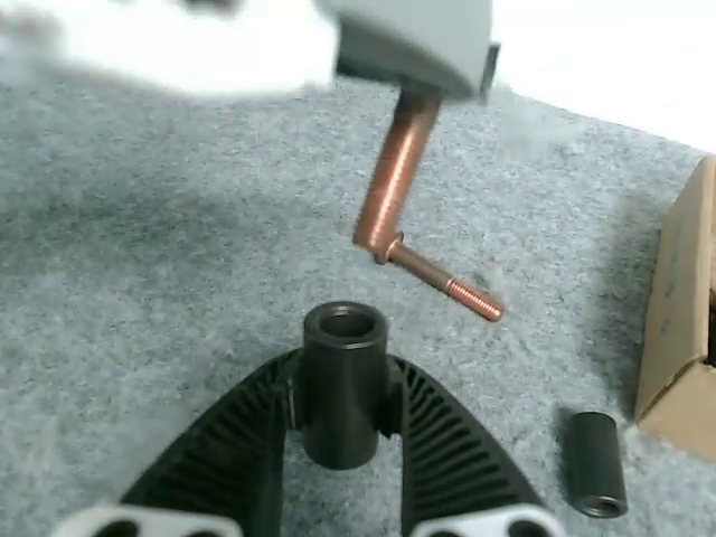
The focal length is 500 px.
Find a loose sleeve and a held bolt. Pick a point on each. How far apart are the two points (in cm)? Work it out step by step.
Loose sleeve: pixel (593, 461), depth ≈ 18.4 cm
Held bolt: pixel (392, 168), depth ≈ 10.5 cm
Offset in the image plane ≈ 11.9 cm
Depth offset = 18.4 - 10.5 = 7.9 cm
Distance = √(offset in the image plane² + depth offset²) = √(11.9² + 7.9²) = 14.3 cm
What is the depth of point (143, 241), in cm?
26.2
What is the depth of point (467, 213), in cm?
30.5
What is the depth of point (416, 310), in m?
0.24
